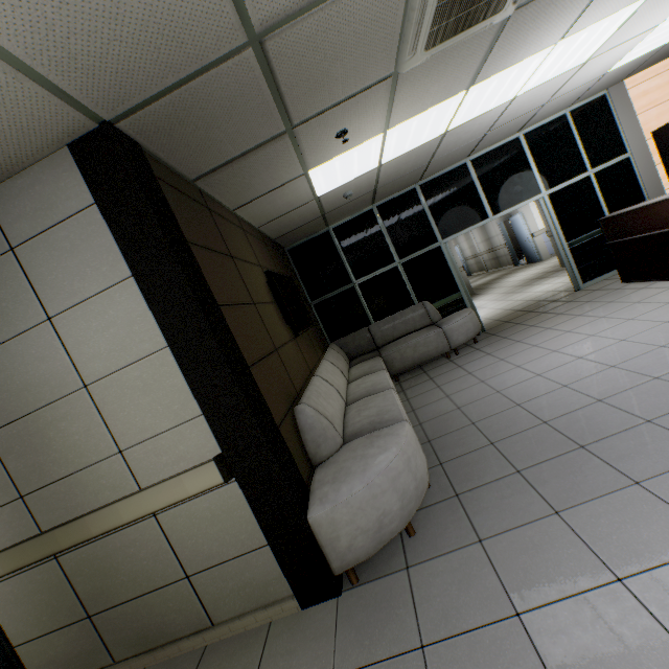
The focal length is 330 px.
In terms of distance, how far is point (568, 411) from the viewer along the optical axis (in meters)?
3.02

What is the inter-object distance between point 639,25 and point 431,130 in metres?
2.74

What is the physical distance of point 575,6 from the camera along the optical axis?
3.05 m

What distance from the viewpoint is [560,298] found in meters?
6.70

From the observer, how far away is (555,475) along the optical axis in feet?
7.79

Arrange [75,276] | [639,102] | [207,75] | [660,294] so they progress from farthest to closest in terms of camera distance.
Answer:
1. [639,102]
2. [660,294]
3. [75,276]
4. [207,75]

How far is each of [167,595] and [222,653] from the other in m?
0.52

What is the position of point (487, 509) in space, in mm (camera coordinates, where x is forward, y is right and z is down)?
(2350, 1076, 1230)

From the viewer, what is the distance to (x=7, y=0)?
1255 mm

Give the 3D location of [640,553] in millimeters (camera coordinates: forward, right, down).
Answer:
(1652, 1510, 1082)

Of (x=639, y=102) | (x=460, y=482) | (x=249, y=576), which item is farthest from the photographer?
(x=639, y=102)

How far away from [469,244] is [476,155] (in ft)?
43.9

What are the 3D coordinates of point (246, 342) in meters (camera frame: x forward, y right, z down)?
(2.62, -0.69, 0.06)

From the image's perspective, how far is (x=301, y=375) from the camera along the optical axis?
3.80m

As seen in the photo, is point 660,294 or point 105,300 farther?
point 660,294

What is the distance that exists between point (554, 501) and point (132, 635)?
3050mm

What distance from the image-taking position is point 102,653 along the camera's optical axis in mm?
2400

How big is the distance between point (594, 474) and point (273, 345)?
8.81 ft

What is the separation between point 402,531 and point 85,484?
2263 mm

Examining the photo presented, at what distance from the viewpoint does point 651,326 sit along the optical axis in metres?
3.86

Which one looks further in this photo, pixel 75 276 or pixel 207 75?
pixel 75 276

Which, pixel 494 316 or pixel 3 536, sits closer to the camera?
pixel 3 536

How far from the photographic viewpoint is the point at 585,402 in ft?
9.93
